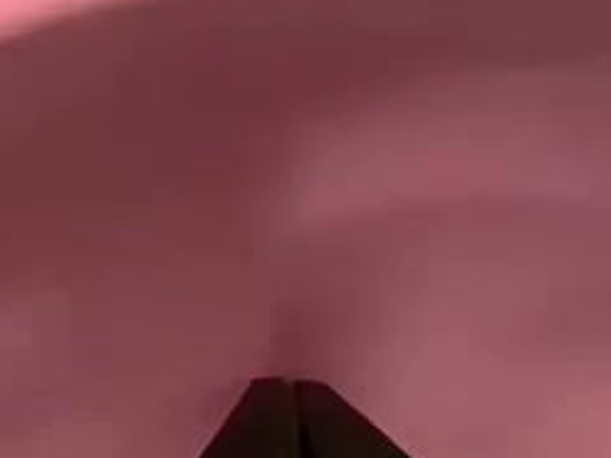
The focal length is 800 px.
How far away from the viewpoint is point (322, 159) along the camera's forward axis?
0.10 meters

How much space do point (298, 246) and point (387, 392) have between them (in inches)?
1.01

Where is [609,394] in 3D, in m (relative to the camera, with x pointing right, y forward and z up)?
(0.042, 0.119, -0.024)

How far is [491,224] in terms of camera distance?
109 mm

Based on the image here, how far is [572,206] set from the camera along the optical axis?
11.0cm

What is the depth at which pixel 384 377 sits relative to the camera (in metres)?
0.11

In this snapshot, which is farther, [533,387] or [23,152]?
[533,387]

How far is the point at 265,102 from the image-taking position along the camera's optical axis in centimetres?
9.5

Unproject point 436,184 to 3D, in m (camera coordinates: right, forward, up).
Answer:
(0.016, 0.106, 0.005)

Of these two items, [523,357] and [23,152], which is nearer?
[23,152]

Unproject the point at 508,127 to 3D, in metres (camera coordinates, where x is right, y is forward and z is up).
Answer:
(0.024, 0.103, 0.012)

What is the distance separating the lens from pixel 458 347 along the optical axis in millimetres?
115

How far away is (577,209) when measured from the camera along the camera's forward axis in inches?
4.33

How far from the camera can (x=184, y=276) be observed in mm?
104

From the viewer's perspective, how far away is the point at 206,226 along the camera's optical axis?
0.333ft

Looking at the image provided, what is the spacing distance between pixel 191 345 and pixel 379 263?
1.08 inches

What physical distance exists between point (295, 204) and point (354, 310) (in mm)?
18

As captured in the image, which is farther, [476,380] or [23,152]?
[476,380]

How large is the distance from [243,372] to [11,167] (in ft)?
0.14
